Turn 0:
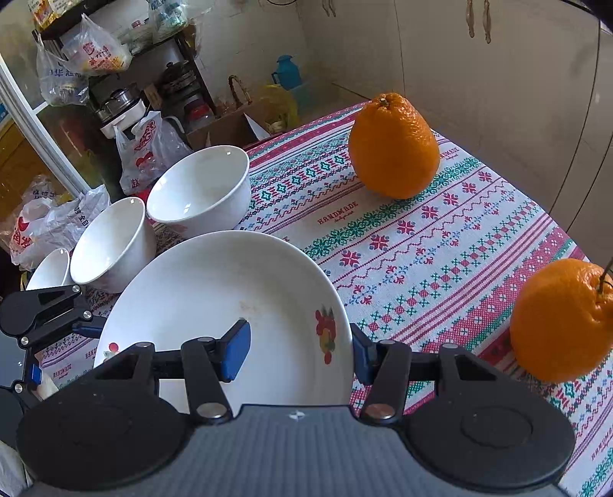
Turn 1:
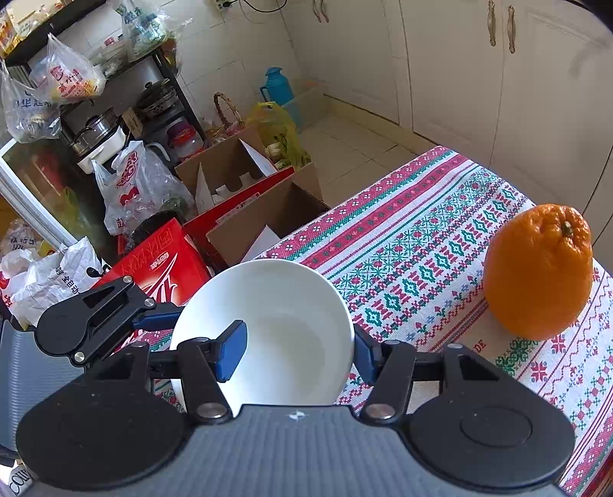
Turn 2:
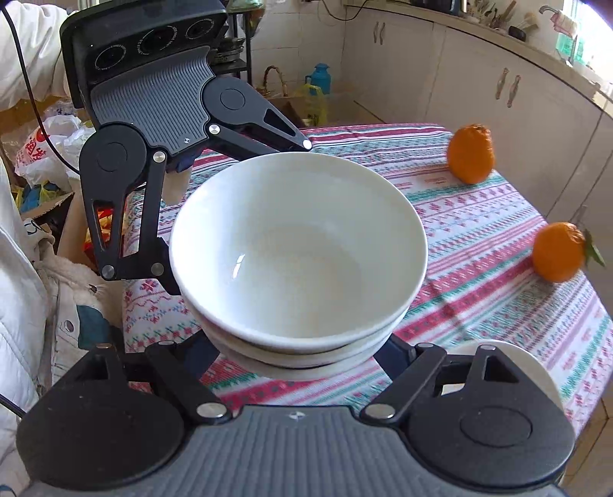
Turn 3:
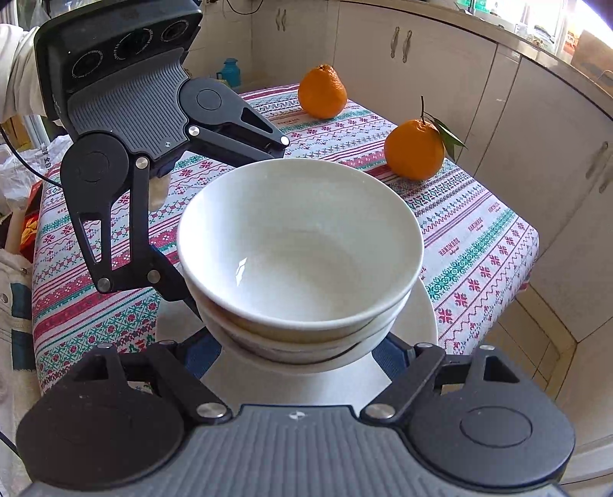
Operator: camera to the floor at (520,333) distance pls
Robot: 78.6 centimetres
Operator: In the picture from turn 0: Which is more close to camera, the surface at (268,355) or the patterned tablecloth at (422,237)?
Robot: the surface at (268,355)
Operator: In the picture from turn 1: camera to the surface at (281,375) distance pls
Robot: 15.7 centimetres
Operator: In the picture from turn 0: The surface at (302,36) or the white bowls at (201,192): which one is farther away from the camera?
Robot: the surface at (302,36)
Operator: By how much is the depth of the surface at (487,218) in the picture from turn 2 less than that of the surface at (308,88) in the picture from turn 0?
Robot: 107.4 centimetres
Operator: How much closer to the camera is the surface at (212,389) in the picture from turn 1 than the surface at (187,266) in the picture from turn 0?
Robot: 11.9 centimetres
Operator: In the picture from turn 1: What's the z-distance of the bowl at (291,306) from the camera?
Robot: 16.6 centimetres
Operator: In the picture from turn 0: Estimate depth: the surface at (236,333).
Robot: 11.8 centimetres
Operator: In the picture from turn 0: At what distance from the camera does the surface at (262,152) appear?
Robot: 34.4 centimetres
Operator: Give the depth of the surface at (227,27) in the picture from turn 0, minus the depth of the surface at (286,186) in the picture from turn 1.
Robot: 51.5 centimetres
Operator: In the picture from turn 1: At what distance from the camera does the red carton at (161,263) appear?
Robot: 49.6 centimetres
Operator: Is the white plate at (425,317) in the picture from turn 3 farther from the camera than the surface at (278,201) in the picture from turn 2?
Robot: yes
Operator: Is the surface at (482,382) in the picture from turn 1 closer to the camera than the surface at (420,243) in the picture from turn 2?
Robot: yes
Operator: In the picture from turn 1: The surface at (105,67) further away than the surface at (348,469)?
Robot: yes
